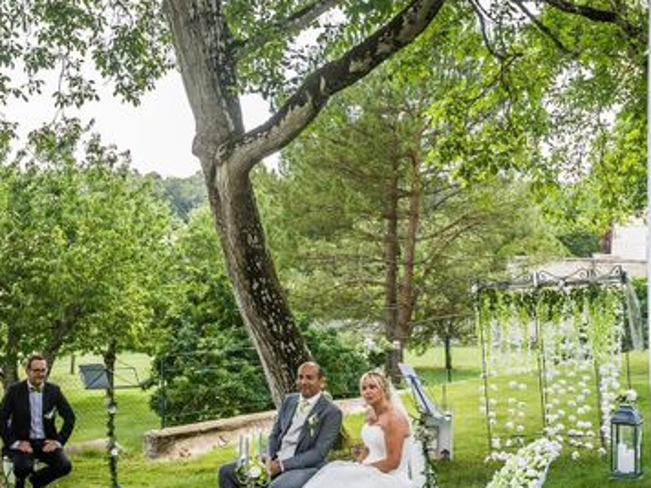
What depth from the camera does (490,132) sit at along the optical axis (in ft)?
38.2

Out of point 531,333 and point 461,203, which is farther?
point 461,203

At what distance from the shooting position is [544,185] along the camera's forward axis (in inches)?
502

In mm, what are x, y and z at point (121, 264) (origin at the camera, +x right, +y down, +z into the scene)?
(-3115, 308, 12887)

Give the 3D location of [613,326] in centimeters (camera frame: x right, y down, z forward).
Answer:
(305, 87, 905)

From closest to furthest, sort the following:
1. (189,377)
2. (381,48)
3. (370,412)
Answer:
1. (370,412)
2. (381,48)
3. (189,377)

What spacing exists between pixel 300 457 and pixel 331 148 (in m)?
13.6

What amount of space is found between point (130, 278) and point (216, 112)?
533 centimetres

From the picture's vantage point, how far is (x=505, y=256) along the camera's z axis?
2052cm

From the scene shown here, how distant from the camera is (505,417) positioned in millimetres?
12570

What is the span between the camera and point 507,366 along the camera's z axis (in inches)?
423

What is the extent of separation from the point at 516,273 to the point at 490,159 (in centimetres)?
978

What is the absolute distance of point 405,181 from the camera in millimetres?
19975

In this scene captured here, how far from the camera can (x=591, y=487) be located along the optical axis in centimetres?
749

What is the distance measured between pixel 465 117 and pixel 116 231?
554cm

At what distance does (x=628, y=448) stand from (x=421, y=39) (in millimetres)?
5707

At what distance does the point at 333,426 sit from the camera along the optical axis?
6.30m

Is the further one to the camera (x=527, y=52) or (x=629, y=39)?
(x=527, y=52)

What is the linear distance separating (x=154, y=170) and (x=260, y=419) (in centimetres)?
647

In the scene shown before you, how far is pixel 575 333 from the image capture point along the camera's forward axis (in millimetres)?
9212

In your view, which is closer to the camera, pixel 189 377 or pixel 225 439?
pixel 225 439

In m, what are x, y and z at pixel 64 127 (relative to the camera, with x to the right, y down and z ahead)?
(-3.18, -1.43, 10.29)

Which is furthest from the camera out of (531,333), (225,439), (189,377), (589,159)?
(589,159)
